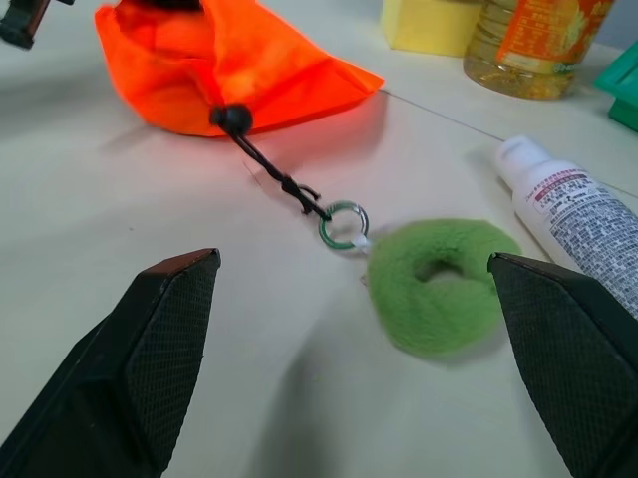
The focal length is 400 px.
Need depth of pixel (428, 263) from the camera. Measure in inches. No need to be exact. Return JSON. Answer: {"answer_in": 7}
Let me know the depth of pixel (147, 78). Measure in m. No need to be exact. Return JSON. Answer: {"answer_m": 0.21}
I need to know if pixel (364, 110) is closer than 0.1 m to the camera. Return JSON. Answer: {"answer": false}
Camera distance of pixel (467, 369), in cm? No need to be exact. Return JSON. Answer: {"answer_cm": 14}
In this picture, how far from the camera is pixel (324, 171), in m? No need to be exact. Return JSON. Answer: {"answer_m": 0.22}
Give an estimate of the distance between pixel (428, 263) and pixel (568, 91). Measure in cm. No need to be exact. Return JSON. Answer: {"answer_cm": 32}
